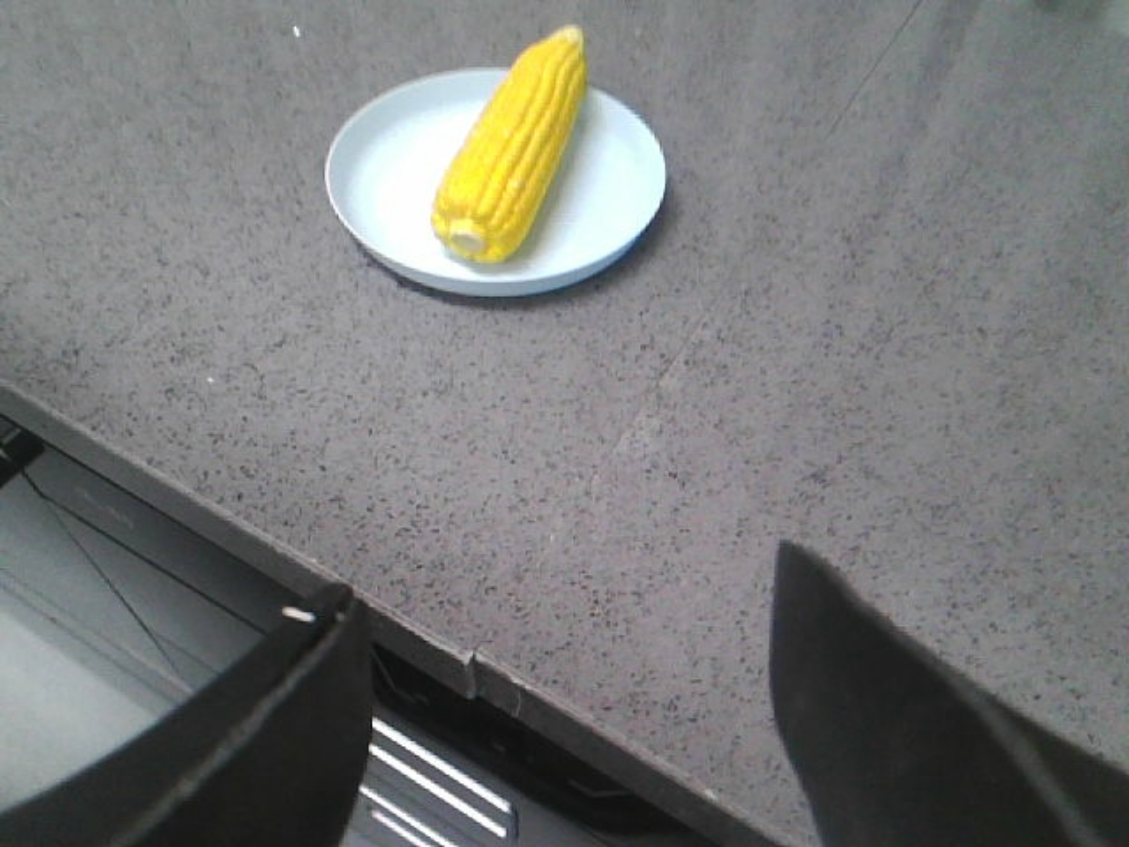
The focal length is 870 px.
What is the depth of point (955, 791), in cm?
6.9
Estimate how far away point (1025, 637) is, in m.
0.336
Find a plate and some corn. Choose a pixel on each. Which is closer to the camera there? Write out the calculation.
Plate: at (390, 157), depth ≈ 50.1 cm
Corn: at (496, 184), depth ≈ 42.4 cm
Comparison: 42.4 < 50.1
Closer to the camera: corn
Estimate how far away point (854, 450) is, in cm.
38.9
